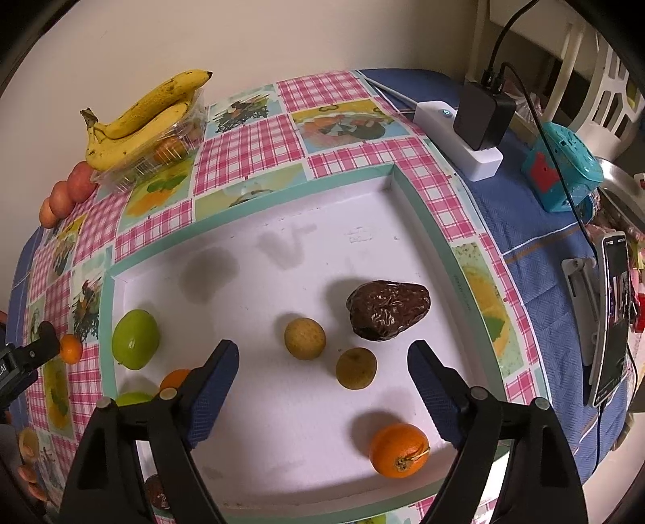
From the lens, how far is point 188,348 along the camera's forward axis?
0.557 ft

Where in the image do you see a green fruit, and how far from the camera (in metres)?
(135, 339), 0.144 metres

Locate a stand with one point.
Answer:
[582, 309]

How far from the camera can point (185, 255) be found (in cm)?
20.1

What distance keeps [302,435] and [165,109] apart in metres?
0.39

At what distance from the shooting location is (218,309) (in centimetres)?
17.9

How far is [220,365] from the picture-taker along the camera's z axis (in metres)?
0.09

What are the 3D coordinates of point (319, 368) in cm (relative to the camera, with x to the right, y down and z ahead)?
(-0.1, 6.1, 15.6)

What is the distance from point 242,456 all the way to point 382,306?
0.471 ft

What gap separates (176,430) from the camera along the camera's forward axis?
2.07 inches

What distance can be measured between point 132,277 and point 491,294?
0.33m

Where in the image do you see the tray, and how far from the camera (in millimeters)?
(258,250), 194 millimeters

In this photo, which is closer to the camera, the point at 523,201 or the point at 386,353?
the point at 386,353

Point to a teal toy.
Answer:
(562, 169)

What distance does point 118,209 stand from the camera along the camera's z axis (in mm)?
246

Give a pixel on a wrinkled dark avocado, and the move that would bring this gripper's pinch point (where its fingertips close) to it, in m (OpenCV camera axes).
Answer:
(388, 309), offset (0.037, -0.018, 0.007)

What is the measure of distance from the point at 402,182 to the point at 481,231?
85mm

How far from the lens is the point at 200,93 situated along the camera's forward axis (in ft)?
0.81

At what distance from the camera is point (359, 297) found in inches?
5.54

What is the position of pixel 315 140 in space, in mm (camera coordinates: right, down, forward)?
(-6, -142, 231)

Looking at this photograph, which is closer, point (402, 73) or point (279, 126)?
point (279, 126)
